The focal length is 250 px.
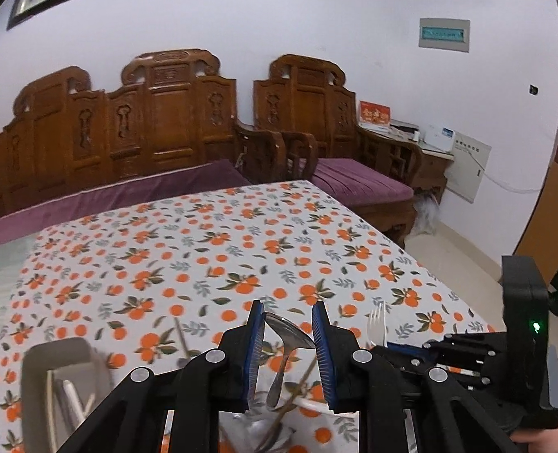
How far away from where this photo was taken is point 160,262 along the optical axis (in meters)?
0.416

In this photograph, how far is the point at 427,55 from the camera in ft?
4.438

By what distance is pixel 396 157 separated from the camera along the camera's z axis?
1.280 meters

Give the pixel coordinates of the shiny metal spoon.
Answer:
(290, 332)

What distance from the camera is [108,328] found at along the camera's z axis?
0.278 m

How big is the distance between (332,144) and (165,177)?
100.7 centimetres

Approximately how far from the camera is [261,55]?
3.913ft

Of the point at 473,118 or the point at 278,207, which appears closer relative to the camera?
the point at 278,207

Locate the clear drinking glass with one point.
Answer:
[267,438]

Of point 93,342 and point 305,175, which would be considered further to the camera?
point 305,175

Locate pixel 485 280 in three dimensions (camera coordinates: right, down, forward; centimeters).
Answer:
(134.0, 32.2, 120.3)

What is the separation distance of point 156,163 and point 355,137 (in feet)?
4.012

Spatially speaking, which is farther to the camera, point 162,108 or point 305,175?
point 162,108

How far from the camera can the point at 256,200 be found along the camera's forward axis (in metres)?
0.656

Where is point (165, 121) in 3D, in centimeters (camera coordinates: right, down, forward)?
(-57.1, -53.4, 109.8)

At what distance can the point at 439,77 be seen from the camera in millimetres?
1336

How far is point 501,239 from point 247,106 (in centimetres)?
180.1

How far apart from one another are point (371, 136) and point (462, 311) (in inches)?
51.45

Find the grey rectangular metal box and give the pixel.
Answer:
(36, 360)

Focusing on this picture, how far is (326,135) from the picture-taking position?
1485 mm
